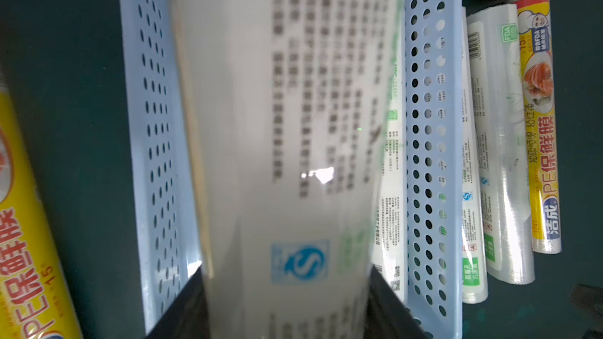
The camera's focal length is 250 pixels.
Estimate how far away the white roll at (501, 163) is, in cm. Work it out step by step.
Physical size ≈ 29.7 cm
Opposite edges: (490, 7), (510, 283)
Size in the image = √((510 - 490)² + (283 - 7)²) = 277 px
Depth = focal length × physical size / size in the image = 250 × 29.7 / 277 = 26.8 cm
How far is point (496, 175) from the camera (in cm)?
28.1
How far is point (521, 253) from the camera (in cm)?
28.3
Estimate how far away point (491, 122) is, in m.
0.274
